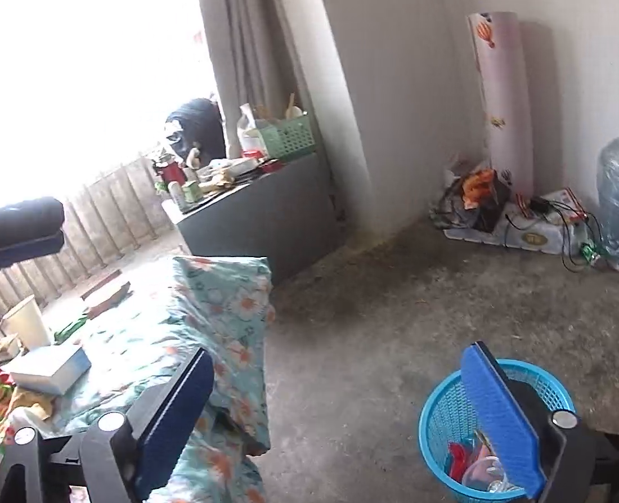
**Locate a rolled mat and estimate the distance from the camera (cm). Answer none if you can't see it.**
(x=502, y=107), 98.4 cm

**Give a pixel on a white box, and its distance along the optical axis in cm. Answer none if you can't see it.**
(x=52, y=365), 32.8 cm

